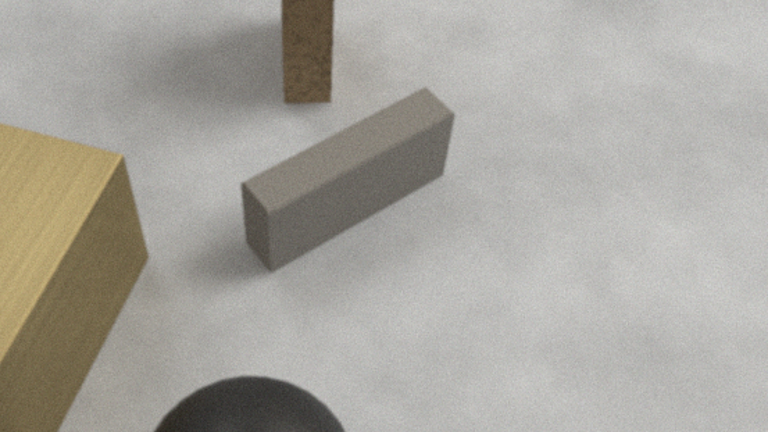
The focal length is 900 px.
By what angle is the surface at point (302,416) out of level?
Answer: 36 deg.
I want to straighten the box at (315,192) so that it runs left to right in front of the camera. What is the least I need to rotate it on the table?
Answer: 38 deg.
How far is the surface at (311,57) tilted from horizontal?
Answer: 90 deg.
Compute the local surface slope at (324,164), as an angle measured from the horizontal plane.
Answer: 0 deg.
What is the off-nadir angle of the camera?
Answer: 37 deg.
